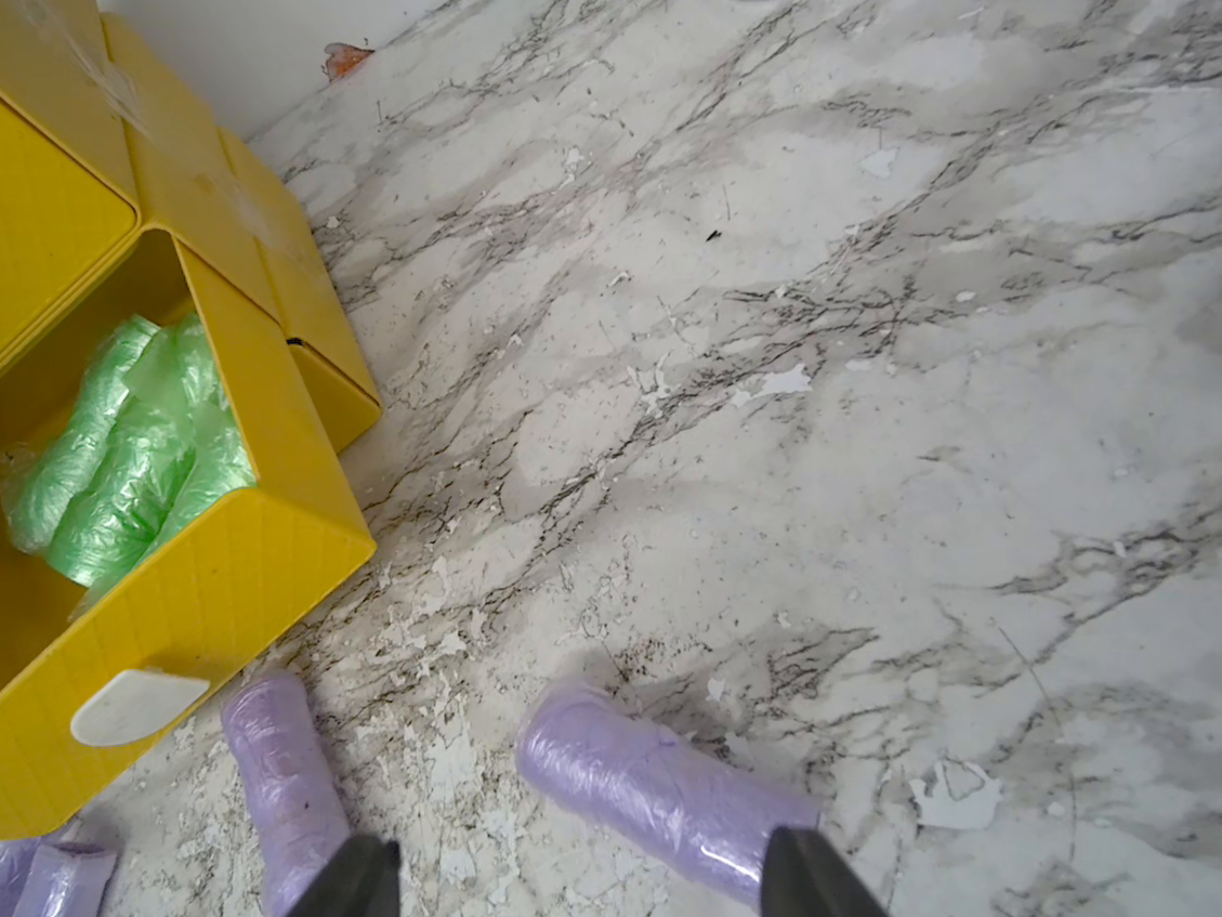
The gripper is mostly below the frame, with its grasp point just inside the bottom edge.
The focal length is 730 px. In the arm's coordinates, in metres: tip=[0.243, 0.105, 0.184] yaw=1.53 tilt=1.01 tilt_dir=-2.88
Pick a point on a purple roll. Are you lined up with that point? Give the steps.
Purple roll: pixel (616, 770)
Spot straight below the gripper: (793, 875)
Gap right in the image ~ -0.048 m
Gap up in the image ~ 0.029 m
Image right, in the arm's axes = (cos(yaw), sin(yaw)) = (cos(1.53), sin(1.53)) = (0.041, 0.999)
Image up, in the arm's axes = (-sin(yaw), cos(yaw)) = (-0.999, 0.041)
Move = gap right * image right + gap up * image up = -0.048 * (0.041, 0.999) + 0.029 * (-0.999, 0.041) = (-0.031, -0.047) m
Target = tip + move = (0.243, 0.105) + (-0.031, -0.047) = (0.212, 0.058) m
Distance to move = sqrt((-0.031)**2 + (-0.047)**2) = 0.056 m
Lined up (within 0.02 m)? 0.056 >= 0.02, so no
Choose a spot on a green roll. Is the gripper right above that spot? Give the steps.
Green roll: pixel (61, 476)
Spot straight below the gripper: (793, 875)
Gap right in the image ~ -0.259 m
Gap up in the image ~ 0.134 m
Image right, in the arm's axes = (cos(yaw), sin(yaw)) = (cos(1.53), sin(1.53)) = (0.041, 0.999)
Image up, in the arm's axes = (-sin(yaw), cos(yaw)) = (-0.999, 0.041)
Move = gap right * image right + gap up * image up = -0.259 * (0.041, 0.999) + 0.134 * (-0.999, 0.041) = (-0.144, -0.253) m
Target = tip + move = (0.243, 0.105) + (-0.144, -0.253) = (0.099, -0.148) m
Distance to move = sqrt((-0.144)**2 + (-0.253)**2) = 0.291 m
Lined up (within 0.02 m)? 0.291 >= 0.02, so no
